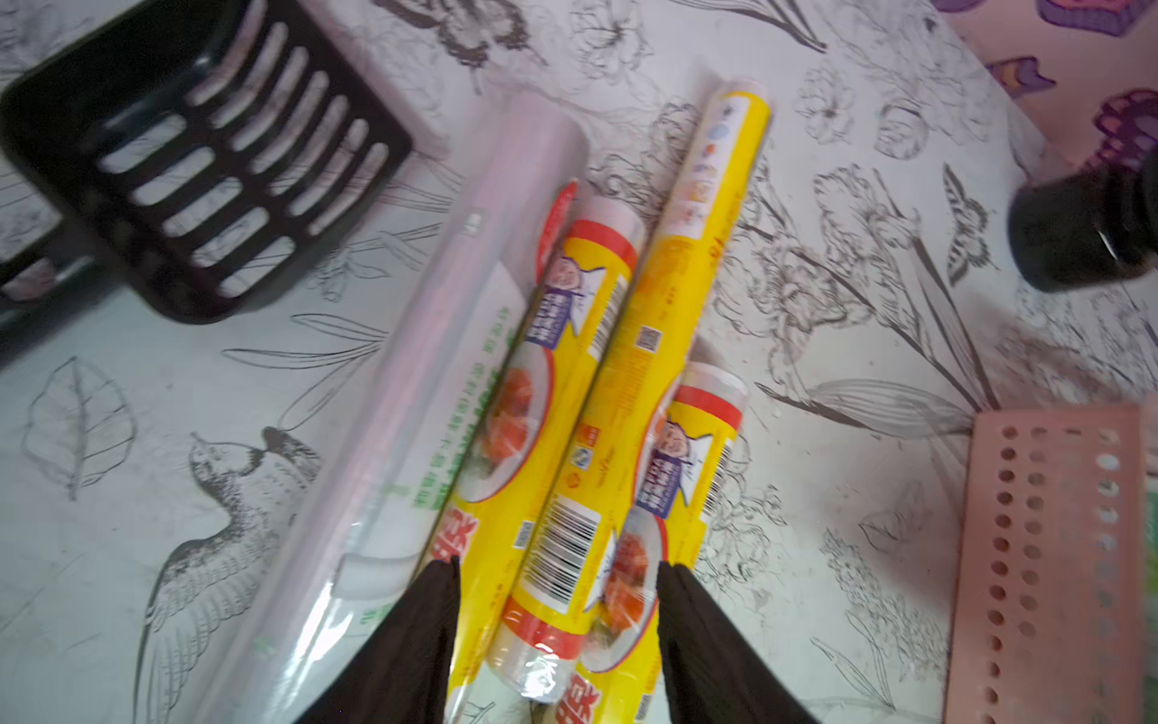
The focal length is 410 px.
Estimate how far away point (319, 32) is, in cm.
17.4
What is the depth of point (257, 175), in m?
0.182
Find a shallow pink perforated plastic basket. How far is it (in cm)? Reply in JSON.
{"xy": [1027, 622], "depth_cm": 24.9}
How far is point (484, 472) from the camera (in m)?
0.167
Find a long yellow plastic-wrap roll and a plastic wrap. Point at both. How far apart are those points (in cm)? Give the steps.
Long yellow plastic-wrap roll: pixel (549, 612), depth ~ 16.6 cm
Plastic wrap: pixel (347, 559), depth ~ 14.0 cm
Difference across the image ~ 7.6 cm
Depth difference = 16.6 - 14.0 = 2.6 cm
Distance = sqrt(difference across the image**2 + depth difference**2) = sqrt(7.6**2 + 2.6**2) = 8.0 cm
